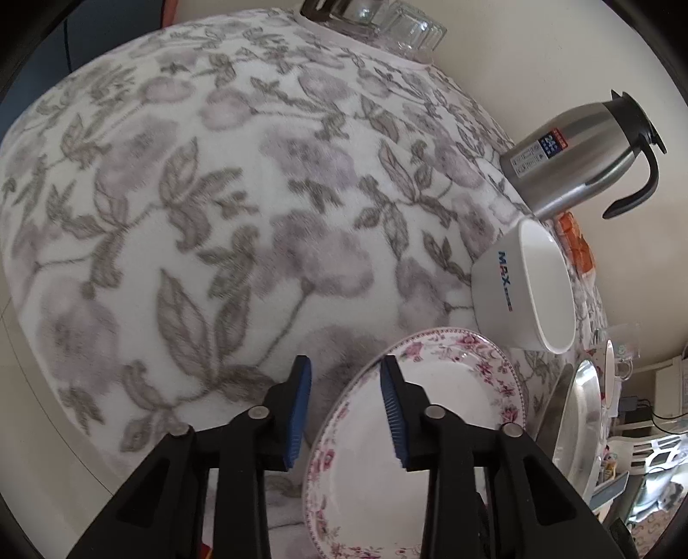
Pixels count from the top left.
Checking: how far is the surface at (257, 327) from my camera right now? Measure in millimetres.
around 132 mm
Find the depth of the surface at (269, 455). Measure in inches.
around 2.5 in
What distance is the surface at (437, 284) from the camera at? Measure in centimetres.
around 18.8 cm
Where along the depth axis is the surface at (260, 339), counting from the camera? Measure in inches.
around 5.2 in
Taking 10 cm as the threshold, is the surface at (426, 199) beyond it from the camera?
yes
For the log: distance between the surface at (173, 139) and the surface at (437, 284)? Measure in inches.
around 8.8 in
